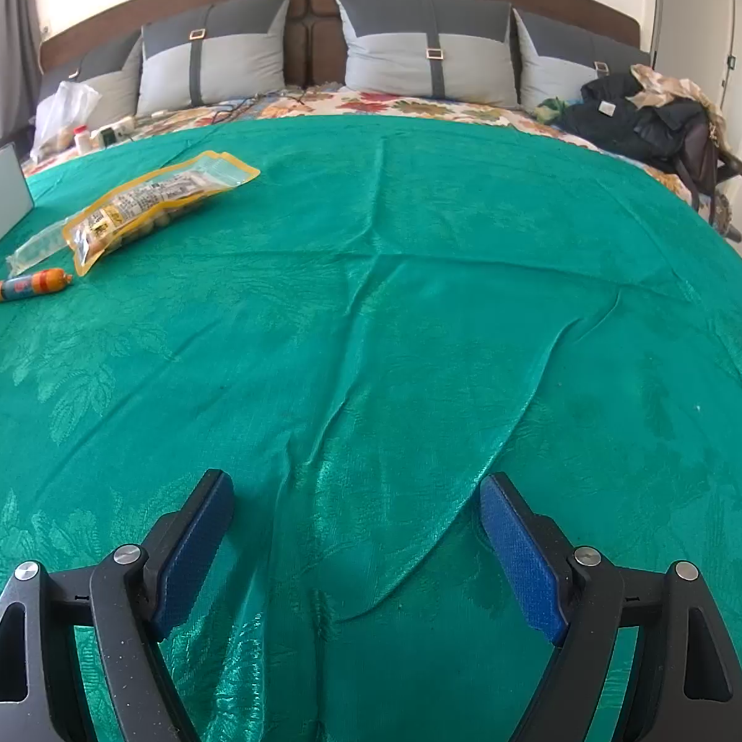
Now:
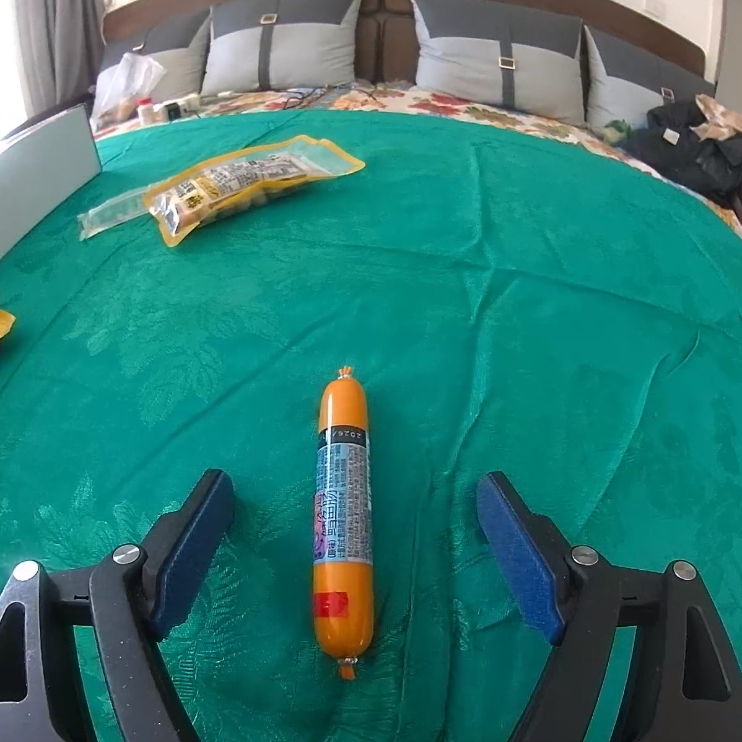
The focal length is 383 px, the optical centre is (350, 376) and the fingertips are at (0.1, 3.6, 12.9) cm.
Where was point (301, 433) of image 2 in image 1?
[176, 437]
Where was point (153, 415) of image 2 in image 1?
[61, 433]
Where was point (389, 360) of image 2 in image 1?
[260, 359]
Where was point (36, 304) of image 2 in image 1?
out of view
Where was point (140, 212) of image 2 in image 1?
[60, 246]
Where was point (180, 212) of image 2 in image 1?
[89, 242]
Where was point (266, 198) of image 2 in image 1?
[167, 218]
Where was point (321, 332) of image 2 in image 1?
[200, 341]
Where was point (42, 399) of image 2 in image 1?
out of view
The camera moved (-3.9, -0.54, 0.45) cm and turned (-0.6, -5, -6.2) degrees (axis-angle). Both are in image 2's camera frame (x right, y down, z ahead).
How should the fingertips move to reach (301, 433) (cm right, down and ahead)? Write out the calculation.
In image 1: (176, 437)
Lens distortion: too large to triangulate
Depth ≈ 13.5 cm
Right of the camera = (x - centre x) × depth / focal length = (301 - 350) × 13.5 / 383 = -1.7 cm
Down from the camera = (y - centre y) × depth / focal length = (433 - 376) × 13.5 / 383 = 2.0 cm
Offset = (right, down, depth) - fingertips = (-1.7, 2.0, 13.5) - (0.1, 3.6, 12.9) = (-1.8, -1.6, 0.6) cm
Between the fingers? maybe
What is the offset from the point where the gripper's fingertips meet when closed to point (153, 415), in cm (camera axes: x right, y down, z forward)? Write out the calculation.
In image 1: (61, 433)
Lens distortion: too large to triangulate
Depth ≈ 13.9 cm
Right of the camera ≈ -7.9 cm
Down from the camera ≈ 1.6 cm
Offset = (right, down, depth) - fingertips = (-7.9, 1.6, 13.9) - (0.1, 3.6, 12.9) = (-8.0, -2.0, 1.0) cm
Between the fingers? no
